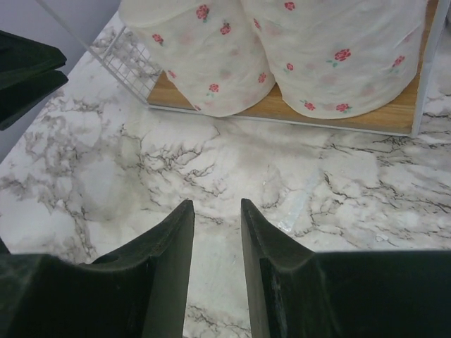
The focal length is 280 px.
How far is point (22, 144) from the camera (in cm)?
48.2
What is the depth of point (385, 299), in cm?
3.0
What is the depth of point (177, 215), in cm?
11.7
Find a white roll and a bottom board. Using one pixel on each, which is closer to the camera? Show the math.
White roll: pixel (343, 55), depth ≈ 16.9 cm
Bottom board: pixel (393, 119), depth ≈ 20.6 cm
Compare the depths: 16.9 < 20.6
Answer: white roll
